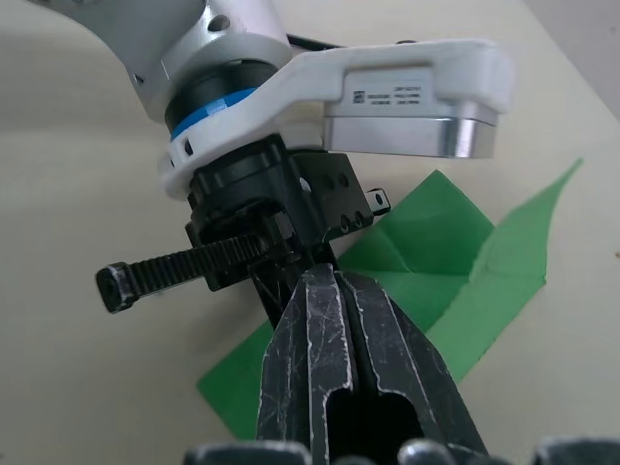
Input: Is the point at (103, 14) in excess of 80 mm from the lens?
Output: yes
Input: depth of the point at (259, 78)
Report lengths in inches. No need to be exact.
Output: 5 in, roughly.
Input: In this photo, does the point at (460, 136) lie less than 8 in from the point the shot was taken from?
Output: yes
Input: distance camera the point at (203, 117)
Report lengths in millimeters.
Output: Close to 116 mm.
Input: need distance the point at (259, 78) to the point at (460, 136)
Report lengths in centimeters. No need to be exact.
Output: Around 7 cm, point to point.
